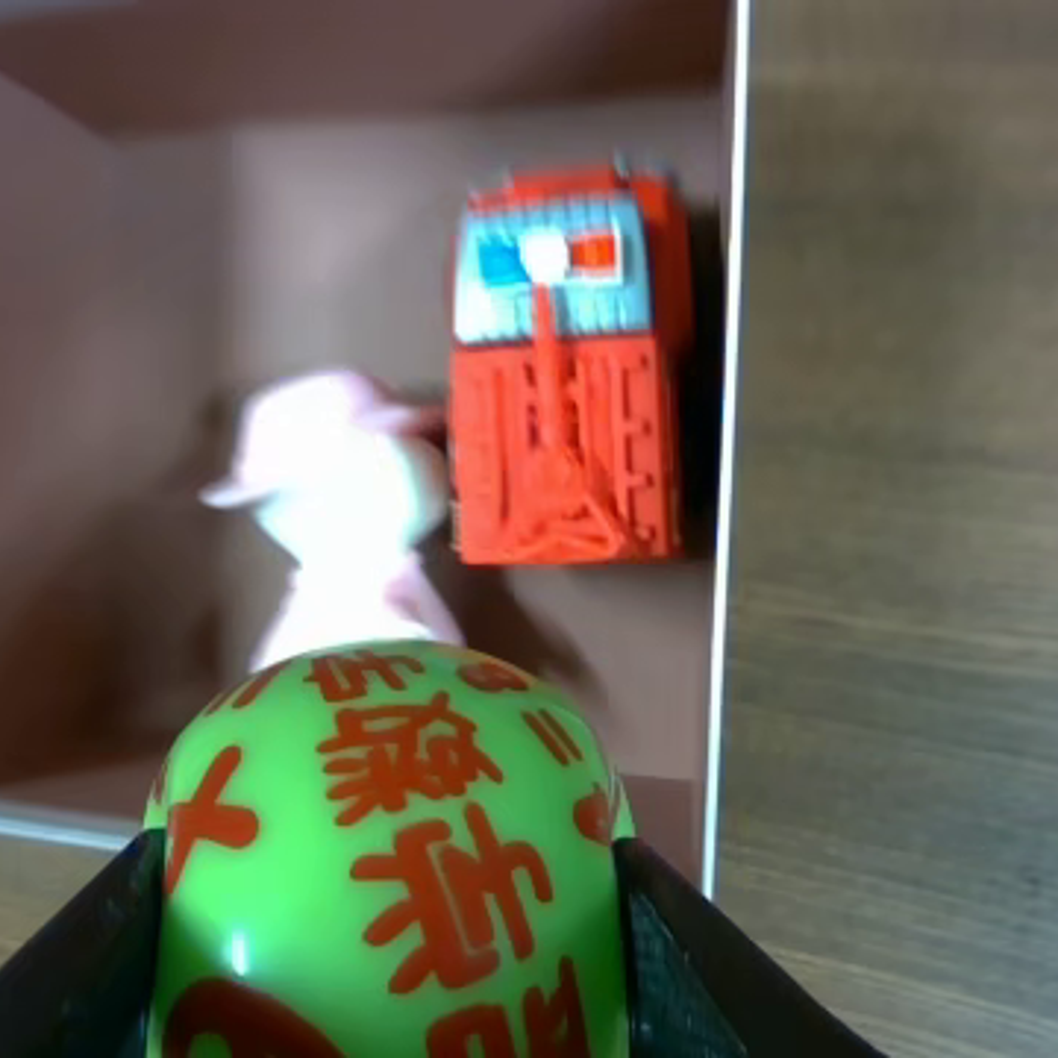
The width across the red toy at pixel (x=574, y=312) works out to 1.8 inches.
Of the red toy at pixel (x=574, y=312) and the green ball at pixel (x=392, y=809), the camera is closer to the green ball.
